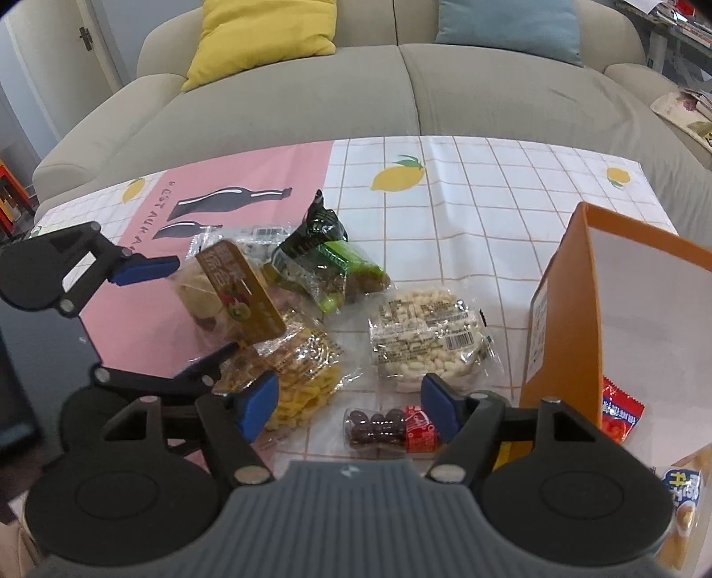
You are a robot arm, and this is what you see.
The choc-ball pack at (390, 429) closer than 300 mm to the lens? (yes/no)
Answer:
Yes
Camera-to-point at (132, 301) range? Use mm.
Answer:
~308 mm
Let me know the depth of the point at (253, 158). Use mm.
Answer:
~434 mm
What's the camera's distance to the point at (435, 141)? Use mm.
Answer:
~405 mm
